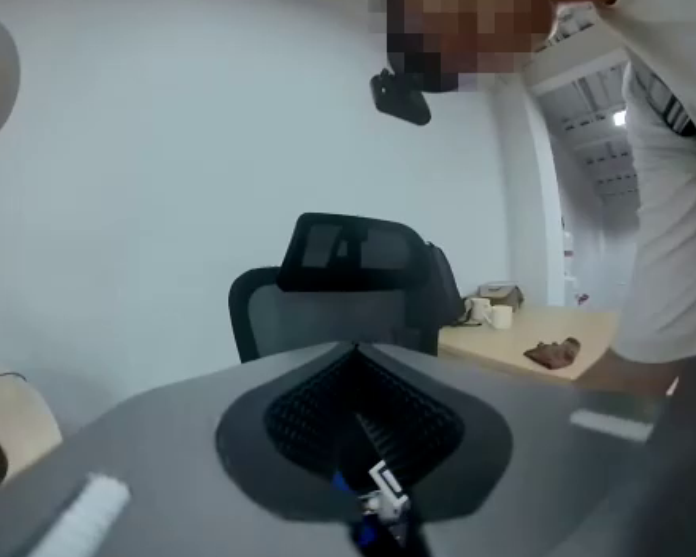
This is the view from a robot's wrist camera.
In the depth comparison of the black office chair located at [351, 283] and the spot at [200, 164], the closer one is the black office chair located at [351, 283].
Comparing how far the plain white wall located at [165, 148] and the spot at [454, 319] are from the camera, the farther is the spot at [454, 319].
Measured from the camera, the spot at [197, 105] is sixty-three centimetres away.
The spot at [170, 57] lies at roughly fifty-four centimetres from the camera.
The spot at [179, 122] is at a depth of sixty-one centimetres.
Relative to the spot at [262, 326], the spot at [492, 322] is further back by forty-four centimetres.
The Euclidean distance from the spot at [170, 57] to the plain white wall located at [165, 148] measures forty centimetres.
